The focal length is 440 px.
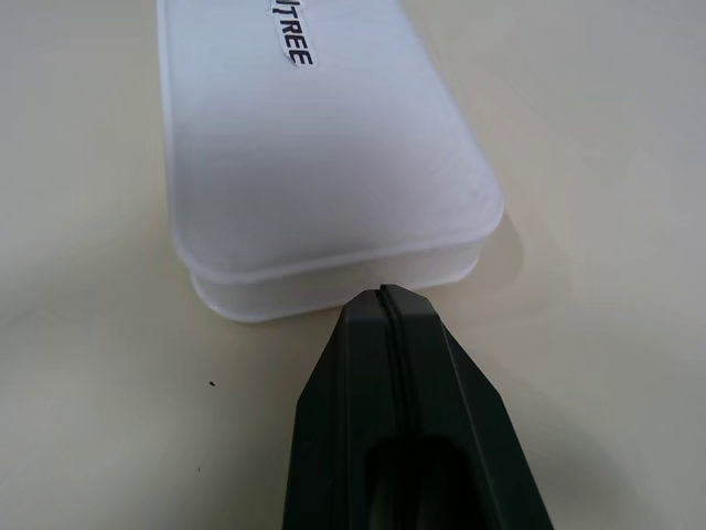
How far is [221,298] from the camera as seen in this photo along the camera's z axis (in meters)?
0.098

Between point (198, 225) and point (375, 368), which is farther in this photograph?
point (198, 225)

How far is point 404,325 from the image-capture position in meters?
0.070

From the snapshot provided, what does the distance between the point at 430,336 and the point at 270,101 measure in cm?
7.4

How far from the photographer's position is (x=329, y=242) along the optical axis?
0.298 ft

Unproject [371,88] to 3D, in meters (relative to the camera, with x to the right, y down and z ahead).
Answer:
(0.006, -0.047, 0.116)

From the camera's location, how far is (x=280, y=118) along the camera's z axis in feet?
0.350

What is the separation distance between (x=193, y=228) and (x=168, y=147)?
0.026 meters

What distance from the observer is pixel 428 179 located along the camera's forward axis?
4.02 inches

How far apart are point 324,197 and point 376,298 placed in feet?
0.092

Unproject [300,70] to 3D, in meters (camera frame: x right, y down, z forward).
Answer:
(-0.012, -0.052, 0.116)

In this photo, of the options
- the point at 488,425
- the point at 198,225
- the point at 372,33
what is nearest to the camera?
the point at 488,425

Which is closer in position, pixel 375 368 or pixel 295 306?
pixel 375 368

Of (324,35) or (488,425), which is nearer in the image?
(488,425)

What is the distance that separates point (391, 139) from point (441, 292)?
0.145 feet

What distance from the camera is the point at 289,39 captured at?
12.3cm

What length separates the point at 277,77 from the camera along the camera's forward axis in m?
0.114

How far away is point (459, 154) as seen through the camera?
0.356ft

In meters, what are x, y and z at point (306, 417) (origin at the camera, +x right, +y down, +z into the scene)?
(-0.006, 0.022, 0.063)

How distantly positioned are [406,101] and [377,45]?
0.023 metres

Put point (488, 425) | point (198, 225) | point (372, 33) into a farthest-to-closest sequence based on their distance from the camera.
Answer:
point (372, 33) → point (198, 225) → point (488, 425)

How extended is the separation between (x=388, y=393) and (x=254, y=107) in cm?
8.0

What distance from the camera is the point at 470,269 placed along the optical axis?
0.119m
